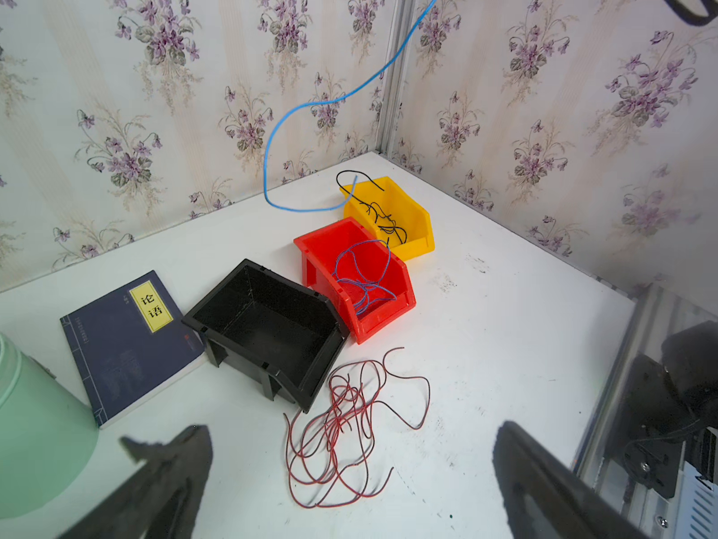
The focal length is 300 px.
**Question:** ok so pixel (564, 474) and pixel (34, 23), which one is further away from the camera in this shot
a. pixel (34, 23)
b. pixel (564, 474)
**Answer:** a. pixel (34, 23)

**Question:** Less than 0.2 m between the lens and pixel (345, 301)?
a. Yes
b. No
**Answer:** b. No

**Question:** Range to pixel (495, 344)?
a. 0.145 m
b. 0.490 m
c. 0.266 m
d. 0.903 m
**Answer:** b. 0.490 m

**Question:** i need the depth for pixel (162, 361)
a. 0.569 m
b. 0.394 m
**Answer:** b. 0.394 m

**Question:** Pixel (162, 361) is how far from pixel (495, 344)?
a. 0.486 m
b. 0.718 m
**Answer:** a. 0.486 m

